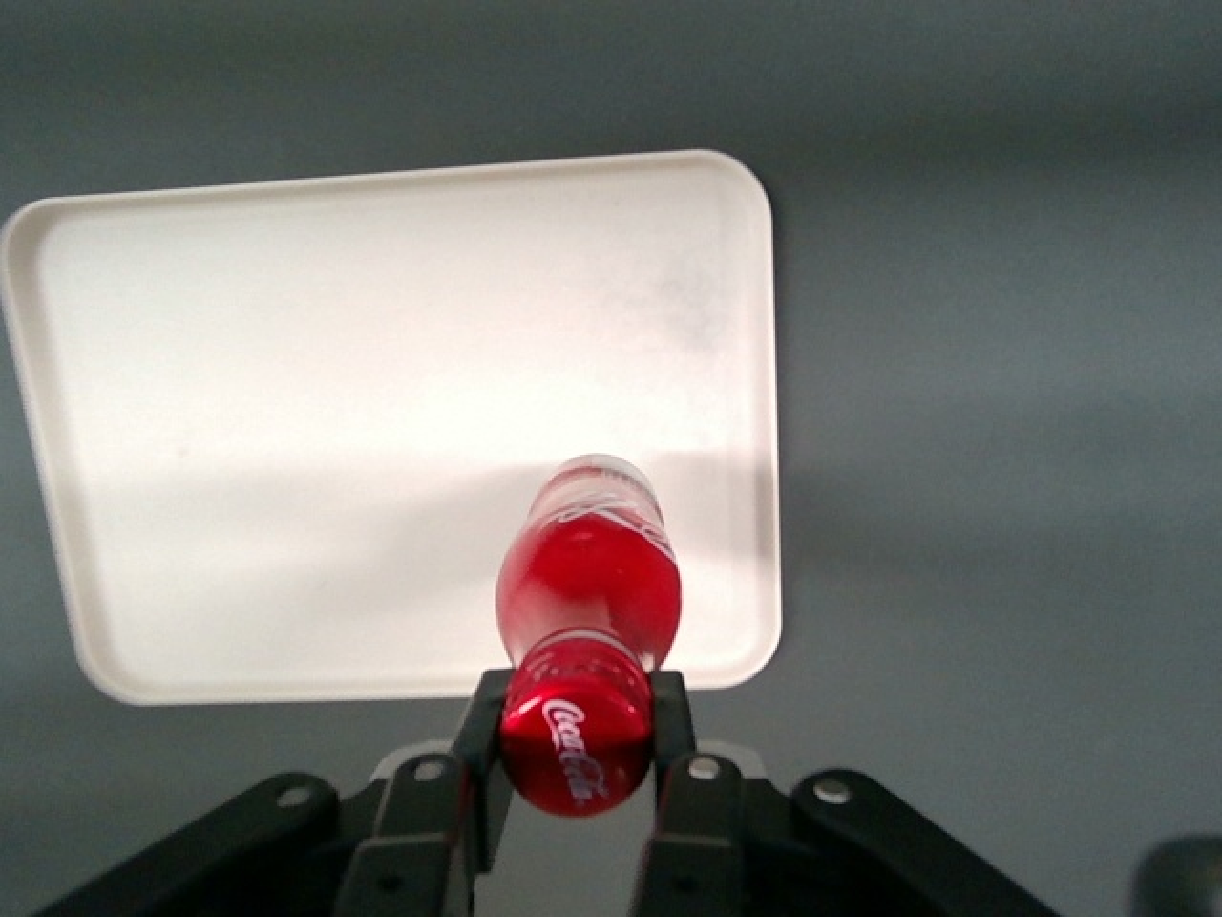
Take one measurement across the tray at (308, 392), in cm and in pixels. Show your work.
Real span ≈ 38.1 cm
Opposite edges: (33, 442), (774, 416)
Span in the image = √((774 - 33)² + (442 - 416)²) = 741 px
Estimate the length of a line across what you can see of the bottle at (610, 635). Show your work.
Real span ≈ 4.4 cm
Opposite edges: (501, 635), (674, 635)
Span in the image = 674 - 501 = 173 px
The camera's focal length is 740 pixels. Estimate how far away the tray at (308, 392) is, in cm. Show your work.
Depth = focal length × real span / span in the image = 740 × 38.1 / 741 = 38.0 cm
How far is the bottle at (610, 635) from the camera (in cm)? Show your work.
Depth = focal length × real span / span in the image = 740 × 4.4 / 173 = 18.8 cm
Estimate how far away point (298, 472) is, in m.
0.377
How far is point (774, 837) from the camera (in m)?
0.099
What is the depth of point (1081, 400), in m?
0.358
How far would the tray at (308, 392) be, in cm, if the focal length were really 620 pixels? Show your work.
Depth = focal length × real span / span in the image = 620 × 38.1 / 741 = 31.9 cm
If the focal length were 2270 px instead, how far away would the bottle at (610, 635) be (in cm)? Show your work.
Depth = focal length × real span / span in the image = 2270 × 4.4 / 173 = 57.7 cm
